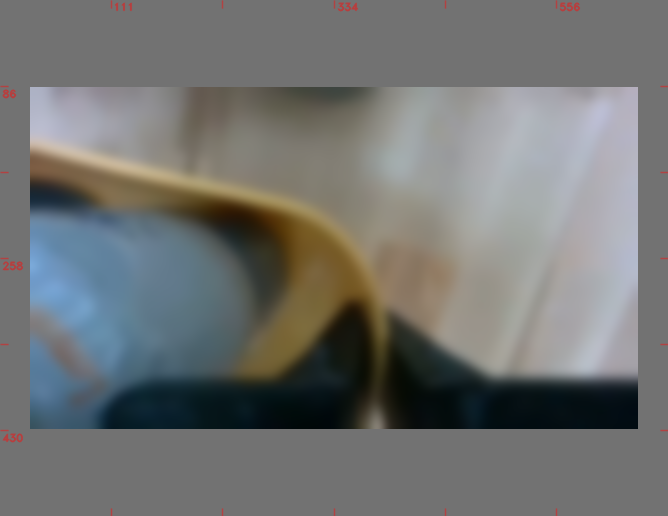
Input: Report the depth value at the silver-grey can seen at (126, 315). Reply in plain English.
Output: Depth: 0.062 m.
